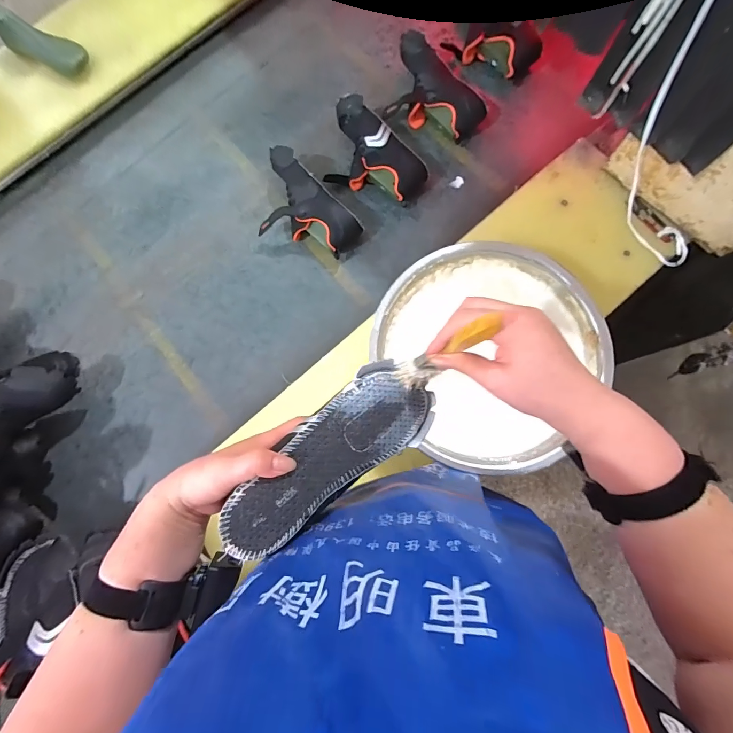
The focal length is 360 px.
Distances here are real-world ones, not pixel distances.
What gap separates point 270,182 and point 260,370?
15.89 inches

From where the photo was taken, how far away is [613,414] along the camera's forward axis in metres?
0.25

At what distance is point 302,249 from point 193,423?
15.67 inches

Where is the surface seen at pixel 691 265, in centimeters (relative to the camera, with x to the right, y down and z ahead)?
(91.9, -28.5, 102.1)

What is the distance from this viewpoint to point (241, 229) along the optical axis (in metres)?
0.75

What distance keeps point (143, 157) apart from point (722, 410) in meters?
1.88

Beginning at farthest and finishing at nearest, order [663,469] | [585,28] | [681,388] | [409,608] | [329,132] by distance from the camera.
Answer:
[681,388] > [329,132] > [585,28] > [663,469] > [409,608]

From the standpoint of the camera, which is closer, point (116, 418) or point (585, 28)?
point (585, 28)

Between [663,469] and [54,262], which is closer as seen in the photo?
[663,469]

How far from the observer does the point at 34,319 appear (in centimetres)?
74.0

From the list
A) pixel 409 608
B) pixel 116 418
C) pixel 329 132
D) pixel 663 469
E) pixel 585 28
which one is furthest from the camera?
pixel 329 132

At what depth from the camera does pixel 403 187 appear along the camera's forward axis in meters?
0.70

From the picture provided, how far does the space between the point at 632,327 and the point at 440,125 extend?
0.91 meters

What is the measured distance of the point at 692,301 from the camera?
0.98 m

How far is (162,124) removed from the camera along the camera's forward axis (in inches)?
30.83

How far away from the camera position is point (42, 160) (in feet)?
2.57

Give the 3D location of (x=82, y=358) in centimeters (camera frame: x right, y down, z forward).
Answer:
(-56.3, -1.5, 71.5)

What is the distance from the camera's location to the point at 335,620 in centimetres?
21.0

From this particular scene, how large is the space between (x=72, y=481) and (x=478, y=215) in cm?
93.9

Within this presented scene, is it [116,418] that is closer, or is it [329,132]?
[116,418]

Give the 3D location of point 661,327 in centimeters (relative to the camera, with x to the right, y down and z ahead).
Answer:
(87.5, -11.5, 107.0)

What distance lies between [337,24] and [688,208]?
83.2cm

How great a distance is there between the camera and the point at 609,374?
0.51 metres
